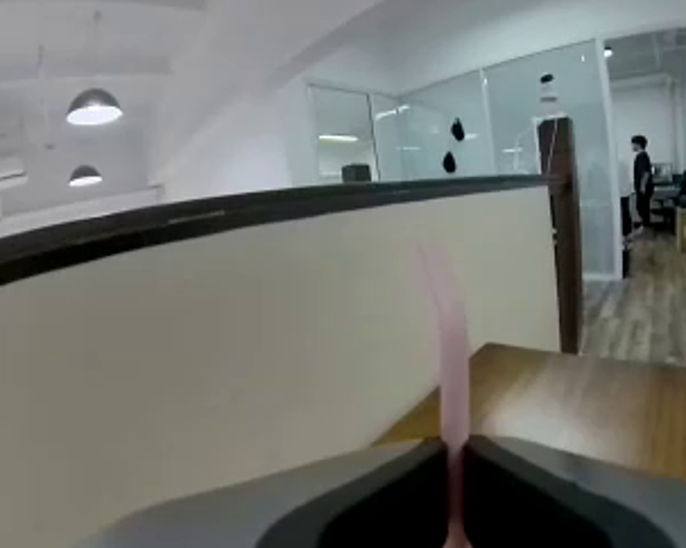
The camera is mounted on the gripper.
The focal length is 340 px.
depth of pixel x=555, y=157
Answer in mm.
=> 1260
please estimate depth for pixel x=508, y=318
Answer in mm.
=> 617
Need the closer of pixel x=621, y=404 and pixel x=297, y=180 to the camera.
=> pixel x=621, y=404
